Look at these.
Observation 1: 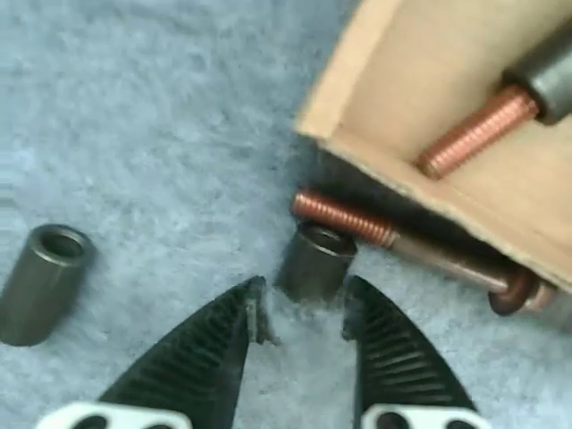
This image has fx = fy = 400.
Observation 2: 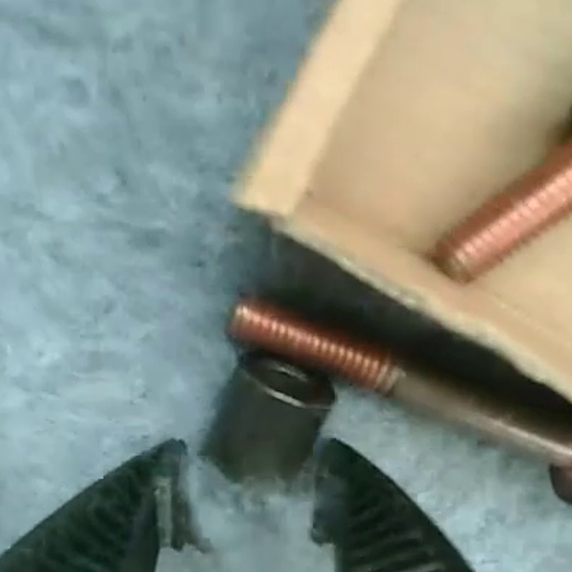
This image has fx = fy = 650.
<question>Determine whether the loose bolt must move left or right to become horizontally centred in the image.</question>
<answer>Left.</answer>
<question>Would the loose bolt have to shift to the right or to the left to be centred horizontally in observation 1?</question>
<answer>Left.</answer>
